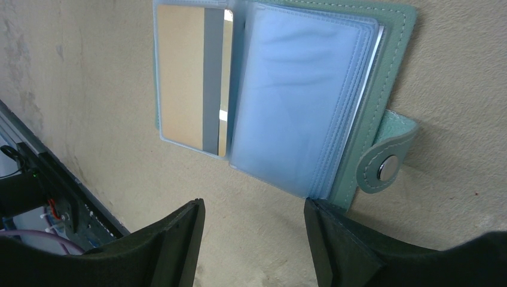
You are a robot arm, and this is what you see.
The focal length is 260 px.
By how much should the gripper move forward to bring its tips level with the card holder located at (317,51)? 3.7 cm.
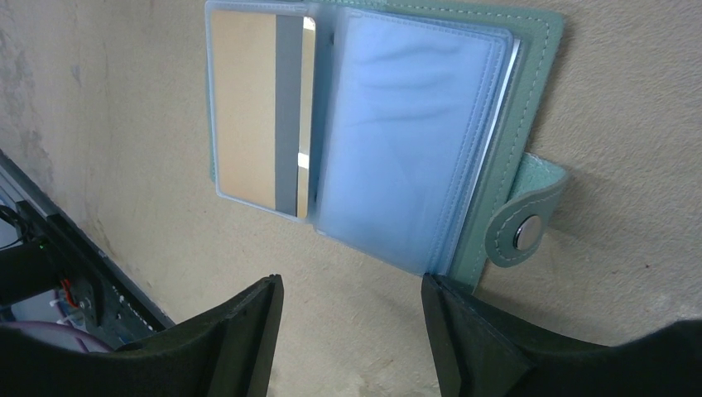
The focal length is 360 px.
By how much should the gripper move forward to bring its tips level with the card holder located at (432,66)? 3.9 cm.
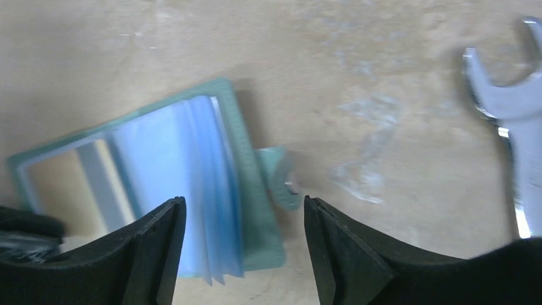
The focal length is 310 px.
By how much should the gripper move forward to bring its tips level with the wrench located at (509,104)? 3.6 cm.
